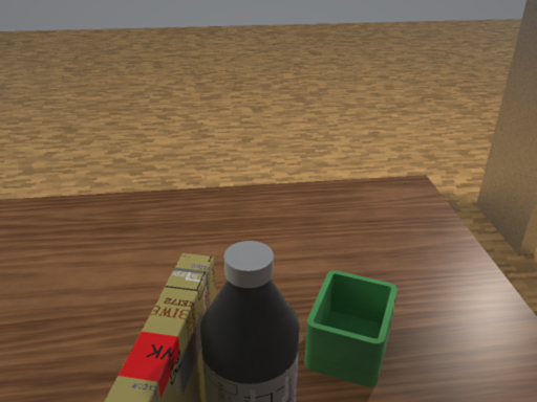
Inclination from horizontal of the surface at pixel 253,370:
90 degrees
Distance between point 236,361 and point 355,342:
157 millimeters
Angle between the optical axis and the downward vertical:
58 degrees
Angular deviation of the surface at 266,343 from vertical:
28 degrees
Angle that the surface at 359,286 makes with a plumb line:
0 degrees
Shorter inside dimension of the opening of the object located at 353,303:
57 millimeters
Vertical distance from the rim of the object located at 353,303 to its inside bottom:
49 millimeters
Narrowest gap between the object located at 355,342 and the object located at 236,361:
59 millimeters
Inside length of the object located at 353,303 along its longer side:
72 millimeters
